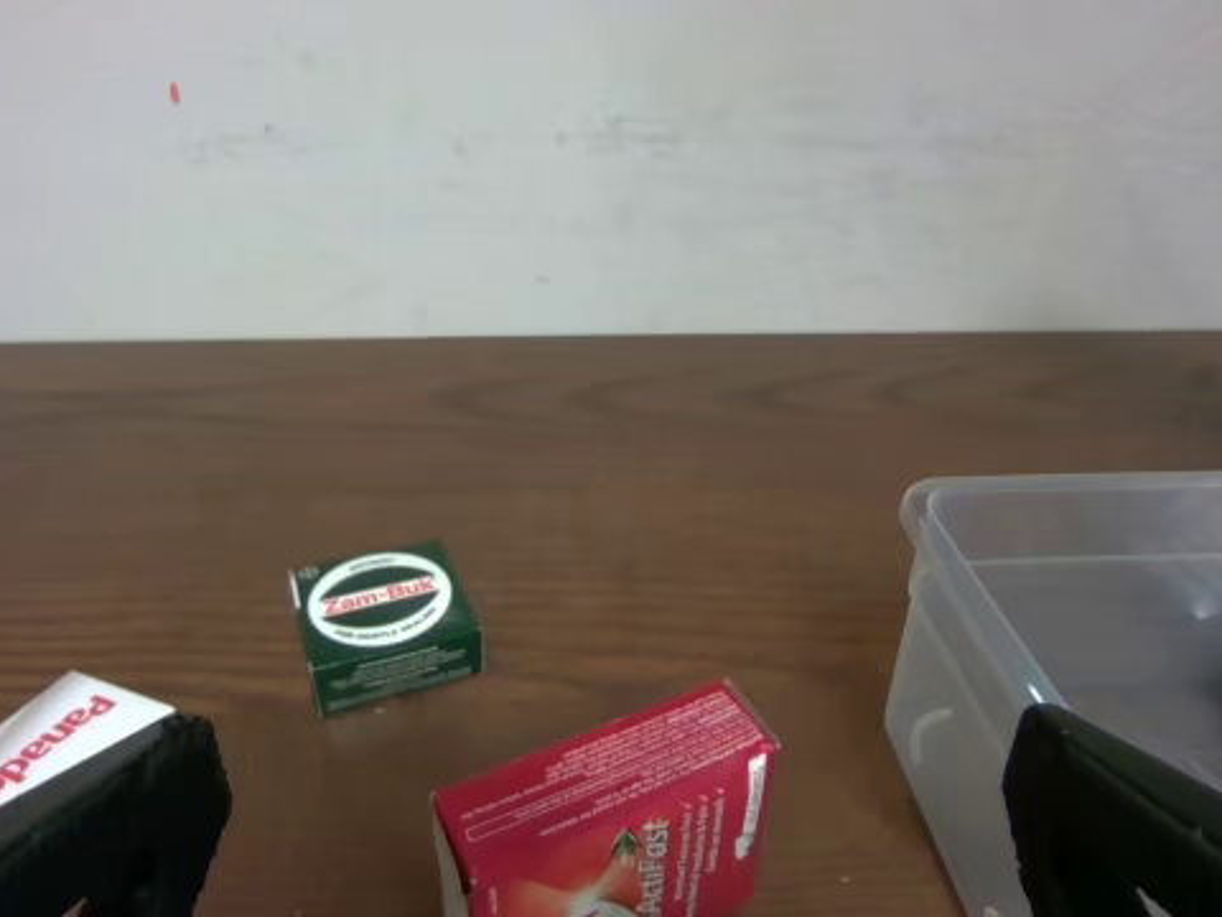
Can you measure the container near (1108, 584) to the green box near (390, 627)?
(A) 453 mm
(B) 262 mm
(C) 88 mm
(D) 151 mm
B
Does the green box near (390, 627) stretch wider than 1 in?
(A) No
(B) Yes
B
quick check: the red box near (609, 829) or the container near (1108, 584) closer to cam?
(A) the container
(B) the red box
B
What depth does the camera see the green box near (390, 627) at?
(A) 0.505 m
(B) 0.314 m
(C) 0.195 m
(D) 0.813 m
B
